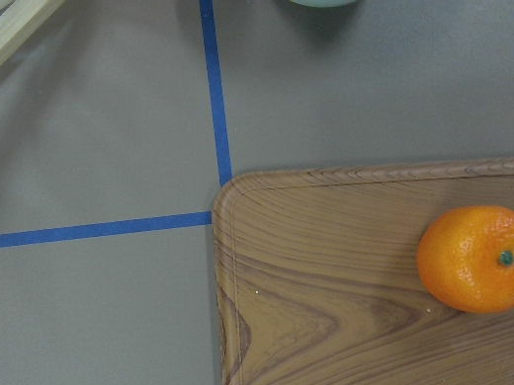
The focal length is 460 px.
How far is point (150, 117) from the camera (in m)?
0.354
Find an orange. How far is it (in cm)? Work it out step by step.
Pixel: (469, 259)
Opposite edges: (465, 206), (465, 311)
Apparent size = 311 - 206 = 105 px
Actual size ≈ 6.8 cm
Depth = focal length × actual size / apparent size = 460 × 6.8 / 105 = 29.8 cm
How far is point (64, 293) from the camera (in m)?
0.349
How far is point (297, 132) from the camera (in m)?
0.352
